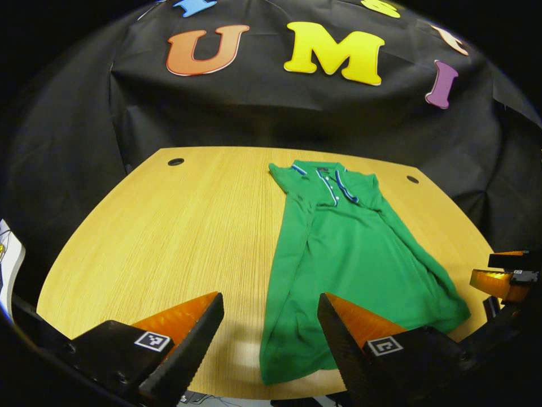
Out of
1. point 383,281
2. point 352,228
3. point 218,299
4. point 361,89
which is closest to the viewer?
point 218,299

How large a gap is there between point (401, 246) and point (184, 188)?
443 millimetres

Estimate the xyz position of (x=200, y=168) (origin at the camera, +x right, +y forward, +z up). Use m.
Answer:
(-0.177, 0.415, 0.100)

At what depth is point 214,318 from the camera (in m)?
0.10

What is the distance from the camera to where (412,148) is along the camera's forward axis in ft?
1.63

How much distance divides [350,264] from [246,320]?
0.17m

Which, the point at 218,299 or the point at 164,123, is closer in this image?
the point at 218,299

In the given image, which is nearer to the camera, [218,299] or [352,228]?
[218,299]

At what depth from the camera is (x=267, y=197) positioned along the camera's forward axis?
34.5cm

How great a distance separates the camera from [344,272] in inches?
8.65

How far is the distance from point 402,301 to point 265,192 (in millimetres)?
331

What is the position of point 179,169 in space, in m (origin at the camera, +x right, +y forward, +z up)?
(-0.232, 0.404, 0.096)

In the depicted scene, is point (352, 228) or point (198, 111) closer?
point (352, 228)

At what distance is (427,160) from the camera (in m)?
0.49

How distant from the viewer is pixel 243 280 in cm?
21.4

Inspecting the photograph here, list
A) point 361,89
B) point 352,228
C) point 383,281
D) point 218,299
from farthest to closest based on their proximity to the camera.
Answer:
point 361,89 → point 352,228 → point 383,281 → point 218,299

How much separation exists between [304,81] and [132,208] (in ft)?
1.89

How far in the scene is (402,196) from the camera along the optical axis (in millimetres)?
378

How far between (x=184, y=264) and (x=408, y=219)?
43.8cm

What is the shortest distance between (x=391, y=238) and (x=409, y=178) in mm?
360

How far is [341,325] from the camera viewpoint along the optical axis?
79mm

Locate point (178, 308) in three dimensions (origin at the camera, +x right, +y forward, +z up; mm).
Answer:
(-63, 89, -79)

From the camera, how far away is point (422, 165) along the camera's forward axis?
52.2 centimetres
